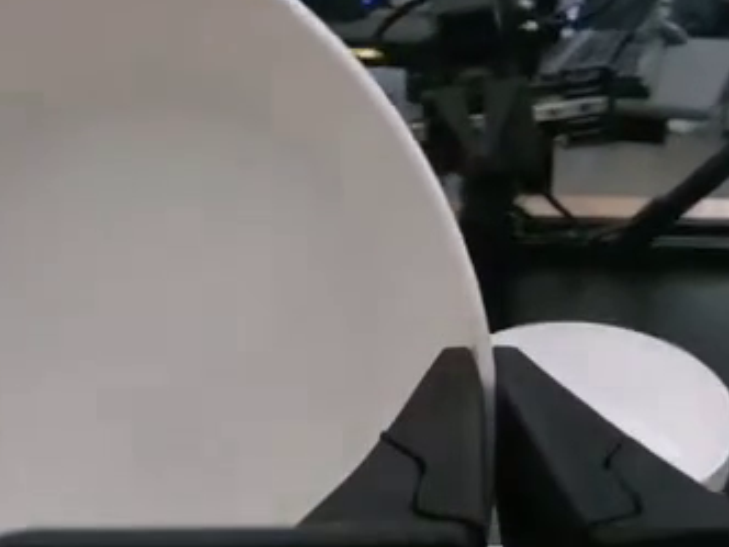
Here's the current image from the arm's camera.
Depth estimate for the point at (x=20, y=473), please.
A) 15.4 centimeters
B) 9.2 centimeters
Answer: A)
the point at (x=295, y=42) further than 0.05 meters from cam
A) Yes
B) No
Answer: A)
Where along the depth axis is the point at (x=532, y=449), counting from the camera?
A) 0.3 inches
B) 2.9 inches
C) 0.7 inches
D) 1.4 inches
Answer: B)
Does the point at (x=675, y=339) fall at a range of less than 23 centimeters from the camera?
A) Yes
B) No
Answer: B)
